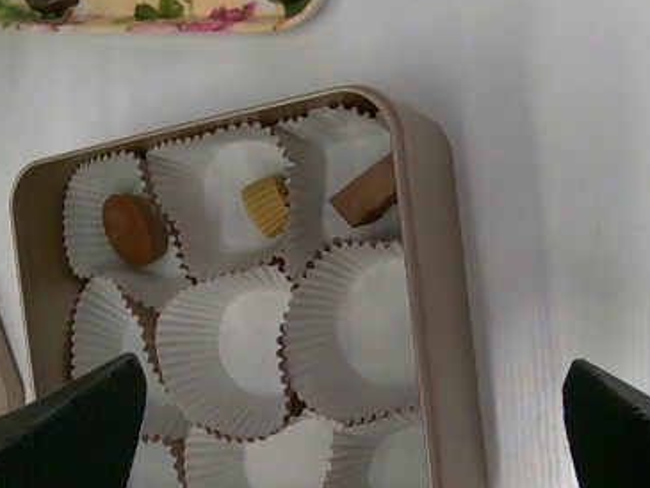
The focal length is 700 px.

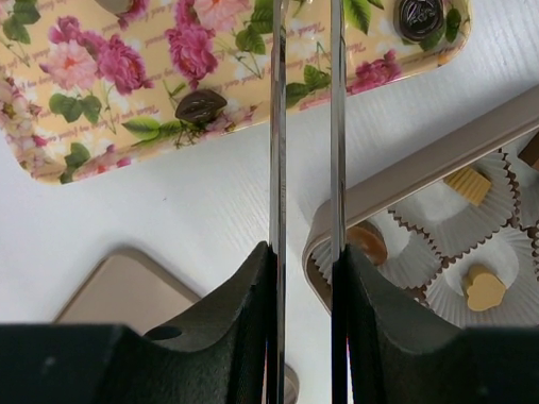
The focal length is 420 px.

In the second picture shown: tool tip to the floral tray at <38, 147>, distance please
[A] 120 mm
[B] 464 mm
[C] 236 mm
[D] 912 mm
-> [C] 236 mm
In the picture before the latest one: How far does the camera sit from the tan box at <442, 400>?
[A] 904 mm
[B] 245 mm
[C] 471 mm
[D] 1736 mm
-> [B] 245 mm
